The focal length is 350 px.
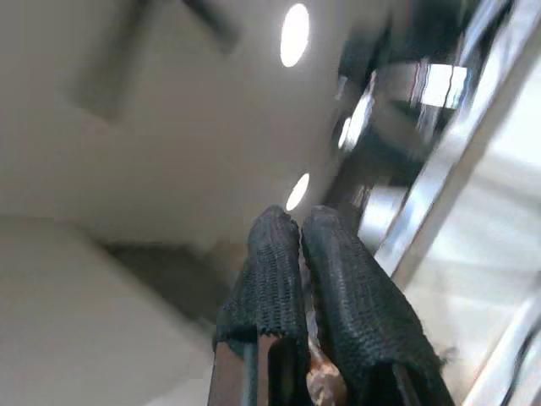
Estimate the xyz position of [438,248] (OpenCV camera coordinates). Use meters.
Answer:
(0.263, 0.070, 0.533)

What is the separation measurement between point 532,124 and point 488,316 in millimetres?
297

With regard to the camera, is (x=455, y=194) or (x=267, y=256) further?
(x=455, y=194)

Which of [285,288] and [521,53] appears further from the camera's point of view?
[521,53]

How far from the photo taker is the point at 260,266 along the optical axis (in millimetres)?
67

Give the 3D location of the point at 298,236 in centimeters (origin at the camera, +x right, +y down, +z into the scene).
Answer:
(0.7, 0.8, 8.3)

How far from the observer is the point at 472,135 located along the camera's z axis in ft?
1.713

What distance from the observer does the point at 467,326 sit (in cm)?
50.3

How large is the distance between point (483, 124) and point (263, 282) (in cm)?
59.4

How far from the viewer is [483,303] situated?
49.8 cm

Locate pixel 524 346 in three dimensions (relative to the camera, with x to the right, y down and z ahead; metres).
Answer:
(0.343, 0.193, 0.457)

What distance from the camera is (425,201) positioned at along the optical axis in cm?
52.0

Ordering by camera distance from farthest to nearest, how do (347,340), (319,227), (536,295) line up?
(536,295) → (319,227) → (347,340)

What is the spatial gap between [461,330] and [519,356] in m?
0.073

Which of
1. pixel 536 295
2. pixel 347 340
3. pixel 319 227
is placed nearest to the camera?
pixel 347 340

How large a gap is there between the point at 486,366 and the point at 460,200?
0.799ft

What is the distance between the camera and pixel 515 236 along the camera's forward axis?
19.42 inches

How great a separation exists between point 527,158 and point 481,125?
0.267ft

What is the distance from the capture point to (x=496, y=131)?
1.721 ft

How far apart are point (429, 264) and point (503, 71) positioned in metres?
0.313

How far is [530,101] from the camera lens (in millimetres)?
514

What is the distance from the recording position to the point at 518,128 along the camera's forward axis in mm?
514
